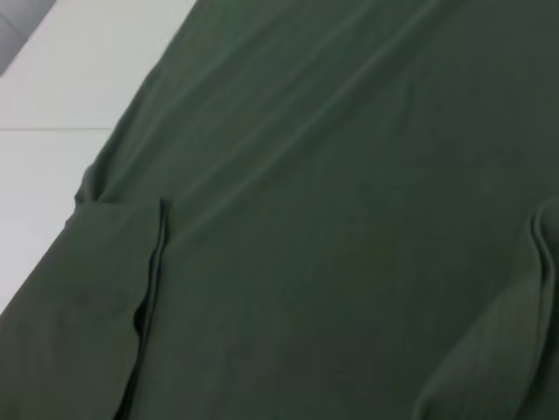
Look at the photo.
Find the distance between the folded sleeve near <105, 289> and the camera. Use cm.
41.0 centimeters
Next: the point at <42, 296> or the point at <480, 116>, which is closer to the camera?
the point at <480, 116>
Distance of the point at <19, 48> relative to the folded sleeve near <105, 289>? Use cm.
58.8 centimeters
Between the point at <361, 31> and the point at <433, 329>, what's closest to the camera?
the point at <433, 329>
